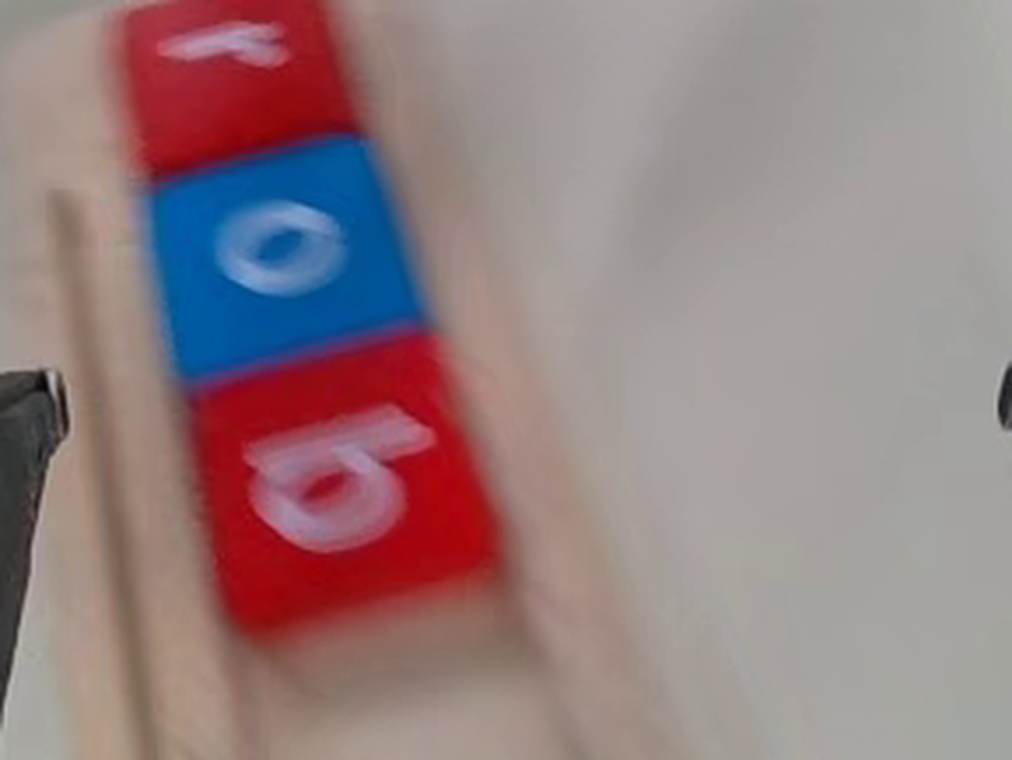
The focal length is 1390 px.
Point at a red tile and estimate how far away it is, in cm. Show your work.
Location: (225, 71)
Opposite edges: (122, 100), (336, 46)
Apparent size = √((336 − 122)² + (100 − 46)²) = 221 px
Actual size ≈ 3.3 cm
Distance = focal length × actual size ÷ apparent size = 1390 × 3.3 ÷ 221 = 20.8 cm
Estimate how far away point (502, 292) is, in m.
0.187
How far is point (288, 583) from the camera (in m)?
0.165
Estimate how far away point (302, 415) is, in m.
0.175
